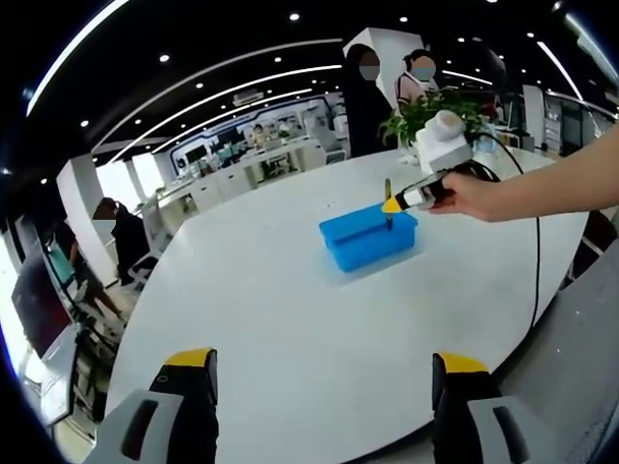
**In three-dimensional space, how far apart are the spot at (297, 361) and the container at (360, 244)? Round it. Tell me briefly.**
Straight line: 22 cm.

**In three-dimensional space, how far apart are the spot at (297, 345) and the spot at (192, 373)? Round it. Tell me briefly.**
Straight line: 23 cm.

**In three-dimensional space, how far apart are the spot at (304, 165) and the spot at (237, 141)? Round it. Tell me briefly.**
Straight line: 271 cm.

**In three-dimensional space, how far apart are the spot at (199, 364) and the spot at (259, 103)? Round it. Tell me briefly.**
Straight line: 563 cm.

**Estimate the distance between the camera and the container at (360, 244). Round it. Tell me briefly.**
Maybe 36 cm.

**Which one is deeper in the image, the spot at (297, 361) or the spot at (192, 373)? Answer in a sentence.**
That would be the spot at (297, 361).

